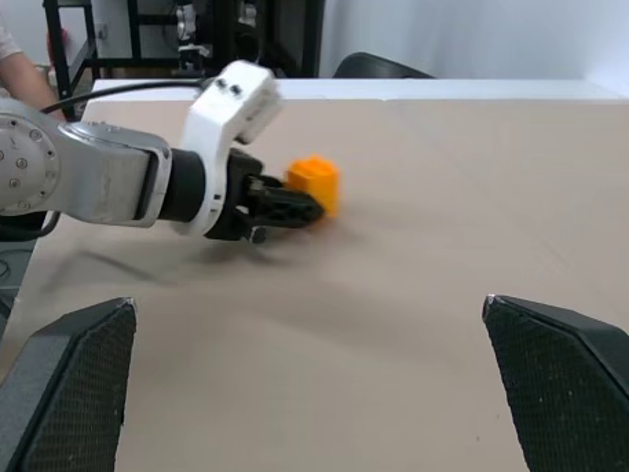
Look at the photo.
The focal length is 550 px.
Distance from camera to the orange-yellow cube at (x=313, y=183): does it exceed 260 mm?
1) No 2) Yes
2)
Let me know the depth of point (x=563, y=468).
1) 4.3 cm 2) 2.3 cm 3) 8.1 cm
3)
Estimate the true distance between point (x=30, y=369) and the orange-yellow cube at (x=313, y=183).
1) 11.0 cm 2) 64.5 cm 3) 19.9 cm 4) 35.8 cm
4)
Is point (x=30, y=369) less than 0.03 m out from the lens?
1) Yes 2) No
2)
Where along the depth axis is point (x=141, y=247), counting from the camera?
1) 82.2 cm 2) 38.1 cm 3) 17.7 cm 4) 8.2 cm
2)
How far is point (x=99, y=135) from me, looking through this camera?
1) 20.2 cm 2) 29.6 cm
2)
